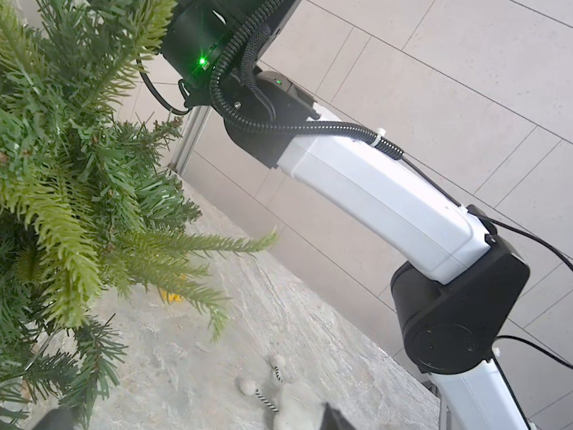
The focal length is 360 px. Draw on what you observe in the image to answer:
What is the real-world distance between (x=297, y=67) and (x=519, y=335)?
0.624m

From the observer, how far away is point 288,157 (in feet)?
1.102

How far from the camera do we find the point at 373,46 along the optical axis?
0.732 metres

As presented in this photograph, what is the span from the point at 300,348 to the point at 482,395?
28.0 cm

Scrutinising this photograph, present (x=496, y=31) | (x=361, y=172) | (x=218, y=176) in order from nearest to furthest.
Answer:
(x=361, y=172)
(x=496, y=31)
(x=218, y=176)

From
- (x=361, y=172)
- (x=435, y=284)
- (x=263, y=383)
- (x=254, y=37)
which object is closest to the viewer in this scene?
(x=254, y=37)

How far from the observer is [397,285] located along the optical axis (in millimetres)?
420

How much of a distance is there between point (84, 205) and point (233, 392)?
396 mm

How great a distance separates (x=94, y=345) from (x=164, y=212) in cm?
10.1

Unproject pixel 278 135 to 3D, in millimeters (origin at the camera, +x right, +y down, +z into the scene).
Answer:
(-10, -66, 330)

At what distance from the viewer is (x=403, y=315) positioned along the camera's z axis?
39.3 centimetres

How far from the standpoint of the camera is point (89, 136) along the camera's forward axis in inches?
6.92

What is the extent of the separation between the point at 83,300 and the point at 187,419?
0.366 meters

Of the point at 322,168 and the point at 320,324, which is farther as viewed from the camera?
the point at 320,324

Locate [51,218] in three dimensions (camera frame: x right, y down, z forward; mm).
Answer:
(-86, 1, 118)

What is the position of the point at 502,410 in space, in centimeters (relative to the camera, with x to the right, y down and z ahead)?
(20.2, 17.8, 42.1)

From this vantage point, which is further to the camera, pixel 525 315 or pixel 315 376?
pixel 525 315

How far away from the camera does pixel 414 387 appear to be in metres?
0.737

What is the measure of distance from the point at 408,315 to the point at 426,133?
446mm

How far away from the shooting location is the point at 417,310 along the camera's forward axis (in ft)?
1.237

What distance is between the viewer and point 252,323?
609 millimetres

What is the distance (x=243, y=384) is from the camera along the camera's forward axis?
50.0 cm

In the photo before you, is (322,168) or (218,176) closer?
(322,168)
